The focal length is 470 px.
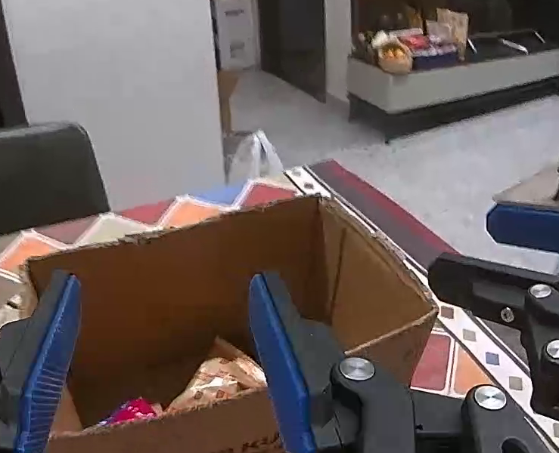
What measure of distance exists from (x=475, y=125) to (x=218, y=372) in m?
2.672

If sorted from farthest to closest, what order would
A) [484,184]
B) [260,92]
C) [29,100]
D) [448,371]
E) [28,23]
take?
[260,92]
[484,184]
[29,100]
[28,23]
[448,371]

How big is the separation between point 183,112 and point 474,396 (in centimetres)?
141.8

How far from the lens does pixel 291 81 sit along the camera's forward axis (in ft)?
10.863

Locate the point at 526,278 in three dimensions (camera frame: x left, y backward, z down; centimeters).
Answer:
(-7.9, -13.2, 1.8)

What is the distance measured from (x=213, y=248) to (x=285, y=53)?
10.503ft

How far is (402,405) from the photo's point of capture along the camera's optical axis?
2.94 inches

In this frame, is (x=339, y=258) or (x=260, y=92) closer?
(x=339, y=258)

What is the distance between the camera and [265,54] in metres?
3.502

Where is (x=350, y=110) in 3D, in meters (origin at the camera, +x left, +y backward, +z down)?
(-0.435, -2.670, -0.664)

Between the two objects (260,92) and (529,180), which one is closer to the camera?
(529,180)

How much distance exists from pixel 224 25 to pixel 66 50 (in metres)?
2.446

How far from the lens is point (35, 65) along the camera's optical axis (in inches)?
43.08

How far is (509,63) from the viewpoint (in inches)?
101.85

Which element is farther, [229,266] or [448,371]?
[448,371]

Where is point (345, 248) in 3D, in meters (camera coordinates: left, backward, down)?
(-0.051, -0.354, 0.017)

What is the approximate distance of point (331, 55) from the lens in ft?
8.727

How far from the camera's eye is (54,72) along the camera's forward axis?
1.133 m

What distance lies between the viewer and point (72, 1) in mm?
1055

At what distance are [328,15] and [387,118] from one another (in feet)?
2.419

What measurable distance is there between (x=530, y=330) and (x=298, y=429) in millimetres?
74

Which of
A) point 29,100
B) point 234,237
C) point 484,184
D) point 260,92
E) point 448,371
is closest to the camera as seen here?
point 234,237

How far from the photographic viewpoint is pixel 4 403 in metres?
0.066
